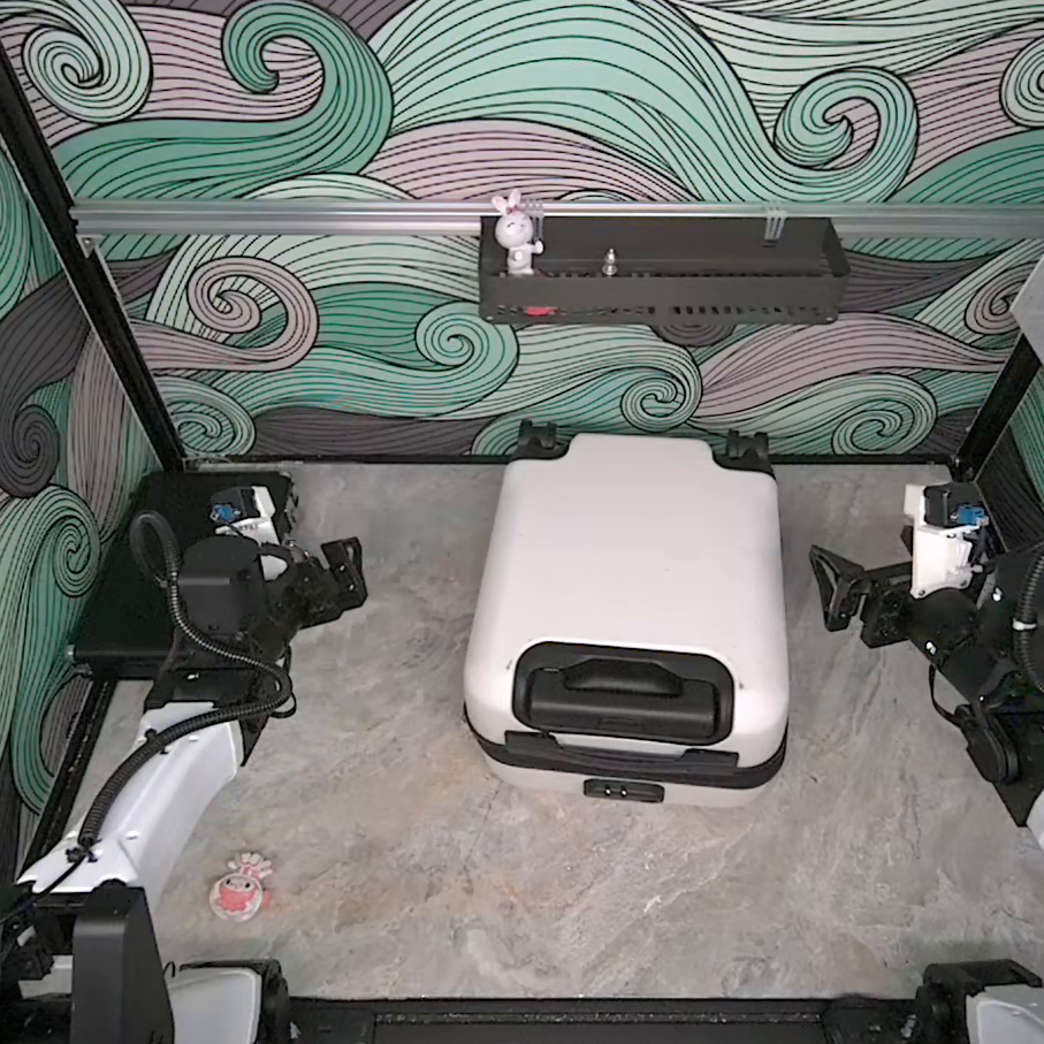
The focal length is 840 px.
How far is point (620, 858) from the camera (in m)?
0.87
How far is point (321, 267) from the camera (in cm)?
104.1
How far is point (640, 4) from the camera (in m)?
0.82
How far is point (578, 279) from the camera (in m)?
0.97
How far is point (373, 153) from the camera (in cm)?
93.4
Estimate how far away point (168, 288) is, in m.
1.06
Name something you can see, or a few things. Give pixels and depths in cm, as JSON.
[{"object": "white bunny figurine", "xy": [513, 228], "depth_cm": 89.4}]
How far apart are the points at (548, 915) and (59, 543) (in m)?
0.70
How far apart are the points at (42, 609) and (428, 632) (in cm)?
44.2
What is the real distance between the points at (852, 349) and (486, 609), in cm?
64.1
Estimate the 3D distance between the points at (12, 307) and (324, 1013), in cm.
79.1
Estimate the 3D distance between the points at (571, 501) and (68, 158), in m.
0.68
